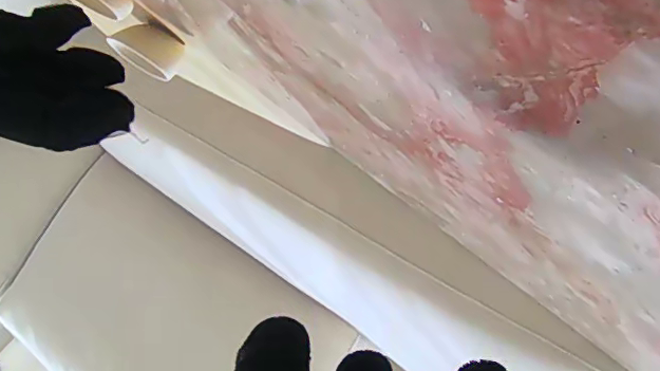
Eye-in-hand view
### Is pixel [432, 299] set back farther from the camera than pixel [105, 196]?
No.

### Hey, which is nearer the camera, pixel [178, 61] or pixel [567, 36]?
pixel [567, 36]

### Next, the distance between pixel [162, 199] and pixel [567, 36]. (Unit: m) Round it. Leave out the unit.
0.48

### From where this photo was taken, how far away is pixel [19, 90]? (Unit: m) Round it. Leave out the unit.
0.25

